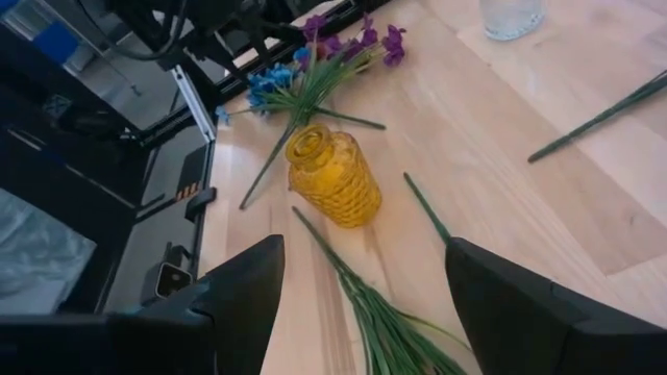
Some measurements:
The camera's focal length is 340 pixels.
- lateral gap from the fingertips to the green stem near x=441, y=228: 3.2 inches right.
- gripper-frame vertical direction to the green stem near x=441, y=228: Down.
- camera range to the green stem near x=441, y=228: 11.5 inches.
